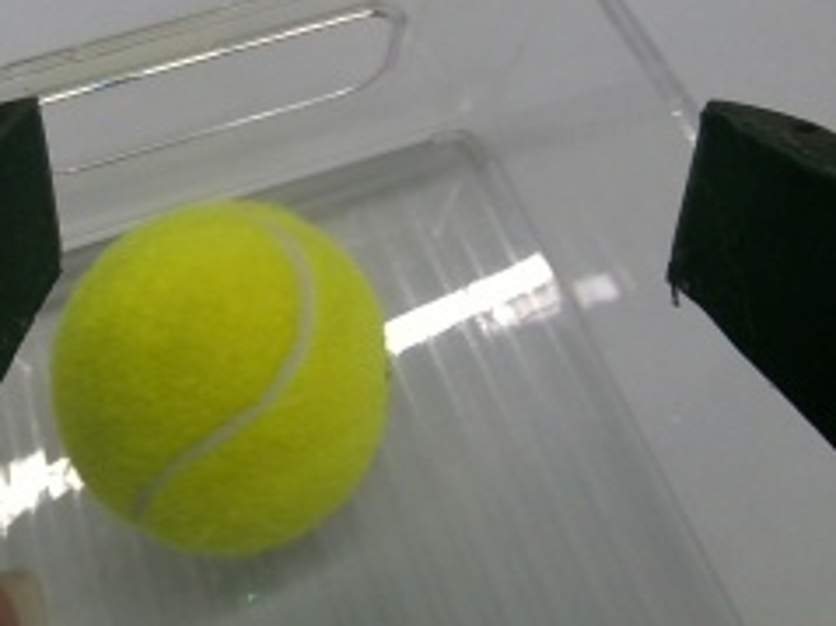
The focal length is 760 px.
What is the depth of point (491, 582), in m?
0.166
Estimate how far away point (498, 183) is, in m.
0.212
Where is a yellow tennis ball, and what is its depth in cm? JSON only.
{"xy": [222, 375], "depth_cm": 12.2}
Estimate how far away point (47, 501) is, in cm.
16.9
